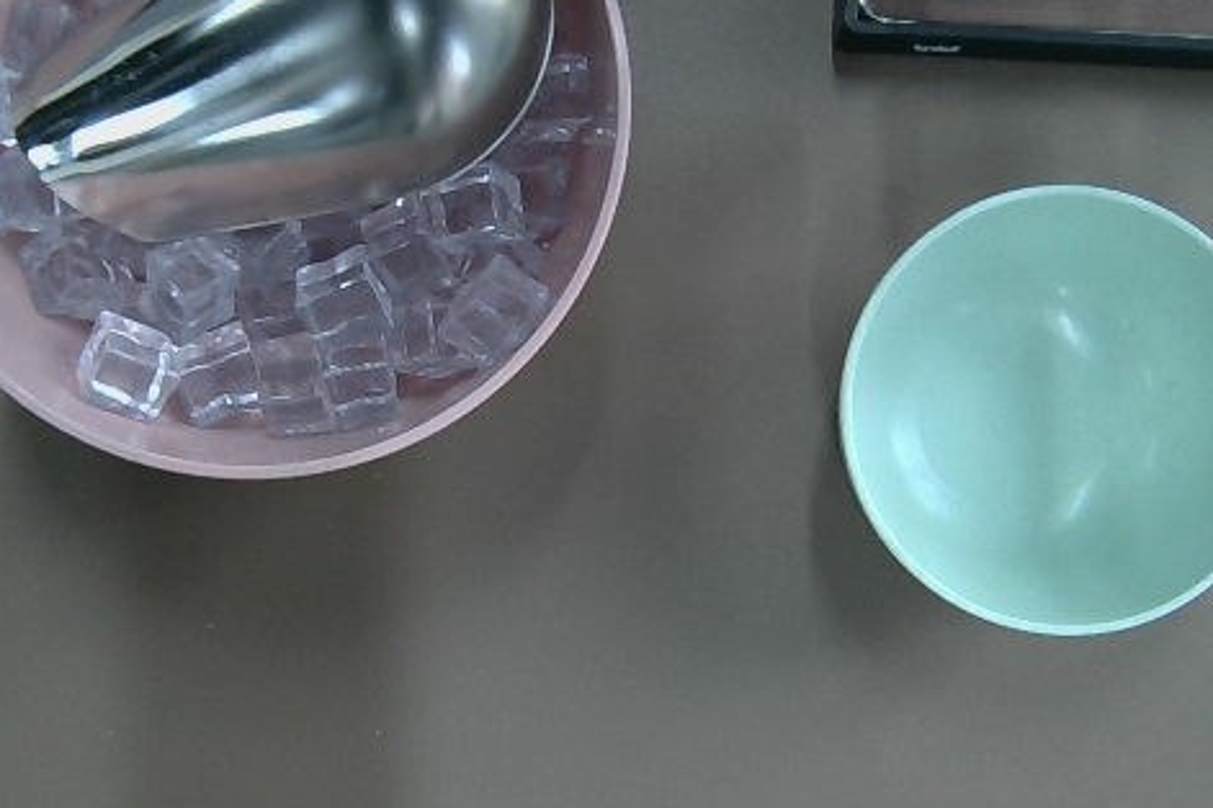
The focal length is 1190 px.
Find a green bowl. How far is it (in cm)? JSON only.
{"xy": [1064, 405], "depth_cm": 39.7}
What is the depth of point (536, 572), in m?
0.404
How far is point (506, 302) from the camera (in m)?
0.342
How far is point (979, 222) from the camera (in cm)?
35.8
